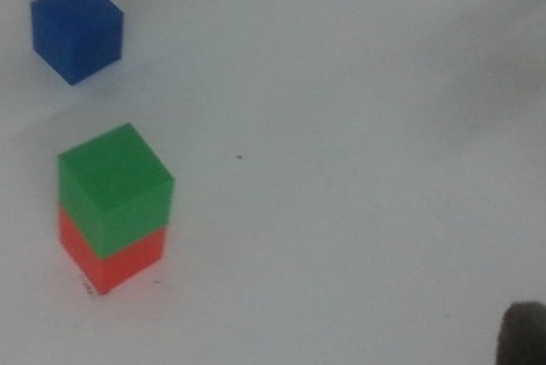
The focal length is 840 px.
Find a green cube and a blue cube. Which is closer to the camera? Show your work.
Green cube: at (115, 178), depth ≈ 48.2 cm
Blue cube: at (74, 12), depth ≈ 61.7 cm
Comparison: 48.2 < 61.7
Closer: green cube
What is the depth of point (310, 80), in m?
0.666
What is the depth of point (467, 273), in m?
0.579
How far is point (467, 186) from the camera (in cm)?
62.0
